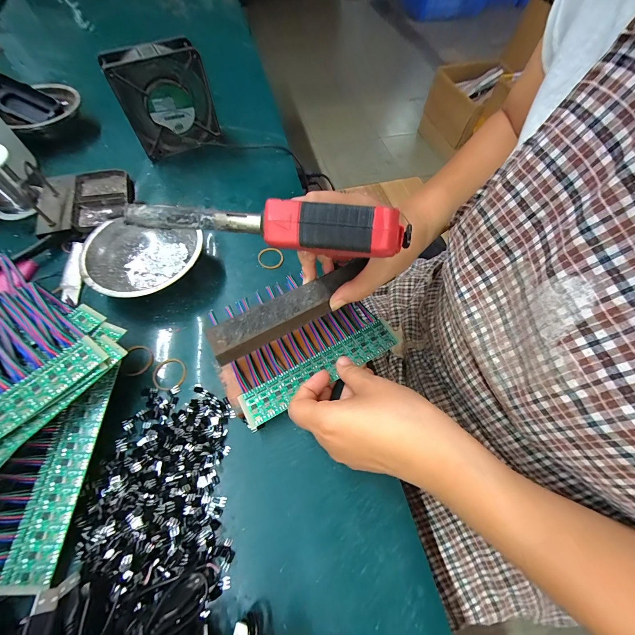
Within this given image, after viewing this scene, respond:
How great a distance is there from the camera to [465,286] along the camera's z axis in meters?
0.223

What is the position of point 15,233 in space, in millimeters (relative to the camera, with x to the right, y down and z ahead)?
(-402, -112, 373)

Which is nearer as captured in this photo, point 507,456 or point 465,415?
point 507,456

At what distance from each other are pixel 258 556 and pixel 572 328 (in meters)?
0.265

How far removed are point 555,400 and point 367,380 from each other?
4.53 inches

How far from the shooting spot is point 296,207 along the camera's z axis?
16.5 centimetres

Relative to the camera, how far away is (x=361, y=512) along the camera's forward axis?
23.2 centimetres

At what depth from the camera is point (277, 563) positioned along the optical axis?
0.711ft

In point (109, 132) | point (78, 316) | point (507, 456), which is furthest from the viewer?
point (109, 132)

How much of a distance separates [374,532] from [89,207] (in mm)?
499

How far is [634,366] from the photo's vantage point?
0.132 m

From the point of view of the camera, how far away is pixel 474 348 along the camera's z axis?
21.7 cm

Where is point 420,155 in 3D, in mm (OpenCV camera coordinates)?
(612, -961, 1662)

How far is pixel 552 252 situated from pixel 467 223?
0.235 feet

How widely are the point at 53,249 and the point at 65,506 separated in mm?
303

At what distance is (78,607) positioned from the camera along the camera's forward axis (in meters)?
0.188

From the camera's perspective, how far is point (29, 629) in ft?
0.562

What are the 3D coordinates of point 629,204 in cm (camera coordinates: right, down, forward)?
(15.0, -5.4, 13.5)

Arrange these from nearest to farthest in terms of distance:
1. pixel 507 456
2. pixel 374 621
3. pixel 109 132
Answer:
pixel 374 621
pixel 507 456
pixel 109 132

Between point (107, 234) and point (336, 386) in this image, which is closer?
point (336, 386)

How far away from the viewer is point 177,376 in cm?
28.3

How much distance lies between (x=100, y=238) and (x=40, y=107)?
0.337 meters

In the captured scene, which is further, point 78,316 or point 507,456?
point 78,316
